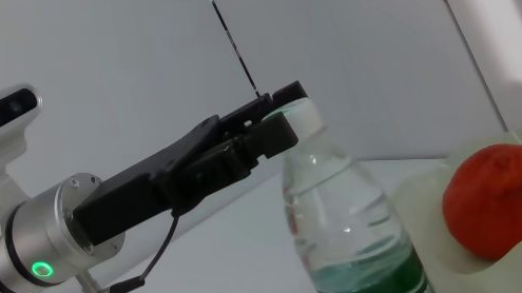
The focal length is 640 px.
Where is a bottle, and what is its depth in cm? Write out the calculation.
Pixel: (347, 222)
Opposite edges: (294, 239), (385, 194)
Size in the image = √((385 − 294)² + (239 − 194)²) = 102 px
Real size ≈ 5.7 cm
Distance = focal length × real size / size in the image = 640 × 5.7 / 102 = 35.8 cm
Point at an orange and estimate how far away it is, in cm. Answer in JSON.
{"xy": [505, 200], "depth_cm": 43.6}
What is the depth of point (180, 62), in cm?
96.1
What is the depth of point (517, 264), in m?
0.36
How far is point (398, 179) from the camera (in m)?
0.71
